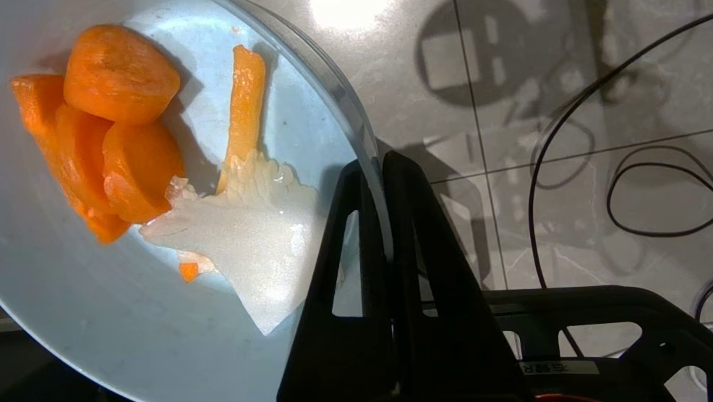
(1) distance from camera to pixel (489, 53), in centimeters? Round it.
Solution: 62 centimeters.
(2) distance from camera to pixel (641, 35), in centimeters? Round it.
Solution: 58 centimeters.
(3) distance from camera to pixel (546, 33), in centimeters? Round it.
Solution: 60 centimeters.
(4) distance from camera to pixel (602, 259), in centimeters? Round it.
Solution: 71 centimeters.
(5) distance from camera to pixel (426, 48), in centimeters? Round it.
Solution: 62 centimeters.
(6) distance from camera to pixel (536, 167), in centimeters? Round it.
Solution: 67 centimeters.
